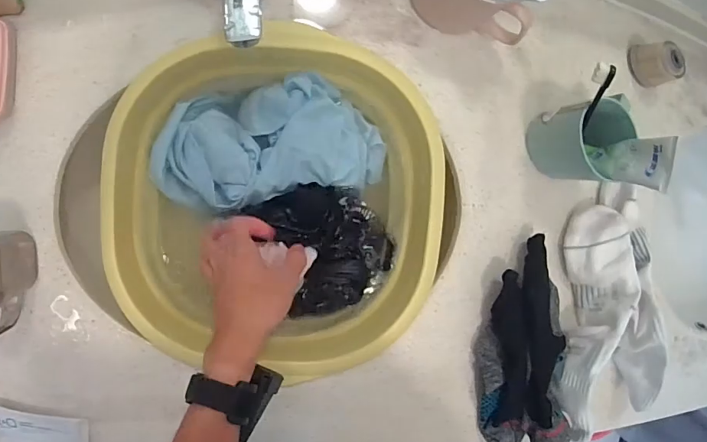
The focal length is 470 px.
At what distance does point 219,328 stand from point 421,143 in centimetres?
26.8

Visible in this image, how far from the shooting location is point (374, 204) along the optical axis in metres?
0.529

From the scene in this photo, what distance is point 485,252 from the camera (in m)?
0.496

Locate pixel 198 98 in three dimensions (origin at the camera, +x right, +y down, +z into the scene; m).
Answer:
(-0.160, -0.136, 0.476)

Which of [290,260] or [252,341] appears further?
[290,260]

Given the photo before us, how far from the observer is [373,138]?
509 mm

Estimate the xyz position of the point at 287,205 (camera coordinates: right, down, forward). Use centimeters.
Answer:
(-6.8, -1.7, 49.0)

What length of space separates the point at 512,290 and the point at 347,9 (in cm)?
33.0

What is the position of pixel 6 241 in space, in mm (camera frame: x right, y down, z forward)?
(-351, 6, 387)

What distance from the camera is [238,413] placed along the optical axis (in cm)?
34.0

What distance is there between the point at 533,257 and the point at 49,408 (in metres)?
0.561

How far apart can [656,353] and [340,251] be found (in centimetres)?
40.1

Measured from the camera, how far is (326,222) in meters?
0.496

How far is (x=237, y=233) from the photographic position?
0.436 metres

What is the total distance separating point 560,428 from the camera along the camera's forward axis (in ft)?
1.465

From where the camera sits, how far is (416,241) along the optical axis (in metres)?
0.504

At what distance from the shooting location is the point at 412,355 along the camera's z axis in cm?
49.0

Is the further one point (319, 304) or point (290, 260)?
point (319, 304)

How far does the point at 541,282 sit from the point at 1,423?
0.634 metres

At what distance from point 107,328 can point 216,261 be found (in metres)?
0.143
